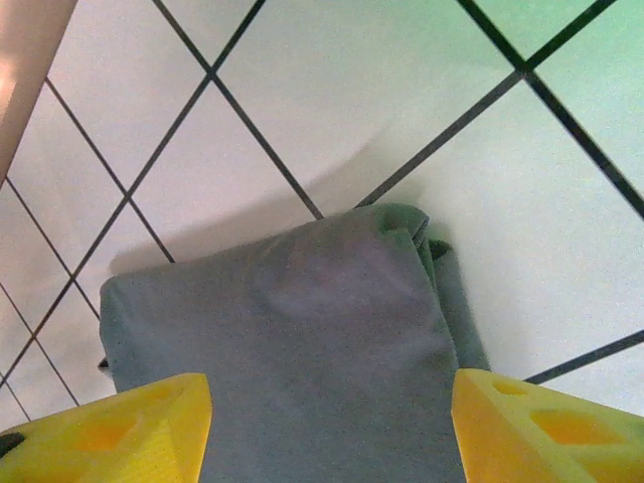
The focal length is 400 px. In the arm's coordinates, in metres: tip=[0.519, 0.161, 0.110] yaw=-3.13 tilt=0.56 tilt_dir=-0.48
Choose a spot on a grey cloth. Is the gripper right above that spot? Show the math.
Grey cloth: pixel (314, 327)
Spot straight below the gripper: (413, 304)
Error right in the picture ≈ -0.045 m
Error up in the picture ≈ -0.019 m
Picture right, in the arm's axes = (cos(yaw), sin(yaw)) = (cos(-3.13), sin(-3.13)) = (-1.000, -0.012)
Picture up, in the arm's axes = (-sin(yaw), cos(yaw)) = (0.012, -1.000)
Move = error right · picture right + error up · picture up = -0.045 · (-1.000, -0.012) + (-0.019) · (0.012, -1.000) = (0.045, 0.020) m
Target = tip + move = (0.519, 0.161) + (0.045, 0.020) = (0.564, 0.181) m
Distance to move = √(0.045² + 0.020²) = 0.049 m
Lined up (within 0.02 m)? 0.049 ≥ 0.02, so no
